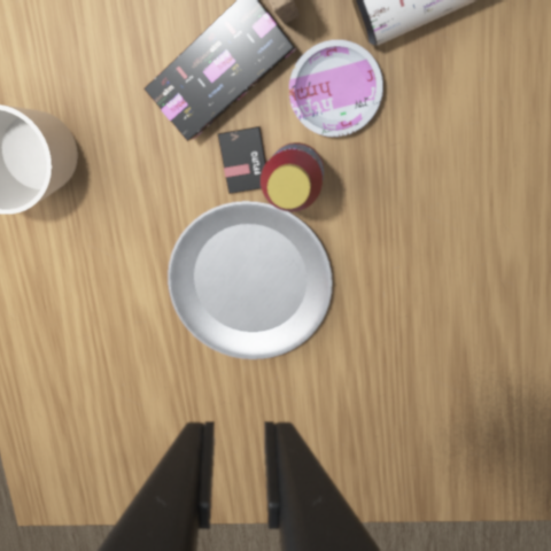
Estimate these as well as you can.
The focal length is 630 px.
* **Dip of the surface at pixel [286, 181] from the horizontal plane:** 0°
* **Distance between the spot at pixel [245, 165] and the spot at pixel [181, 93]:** 8 centimeters
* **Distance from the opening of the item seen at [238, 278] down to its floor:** 1 centimeter
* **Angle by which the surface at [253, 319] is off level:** 0°
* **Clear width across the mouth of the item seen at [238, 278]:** 14 centimeters
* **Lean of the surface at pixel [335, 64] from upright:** 89°
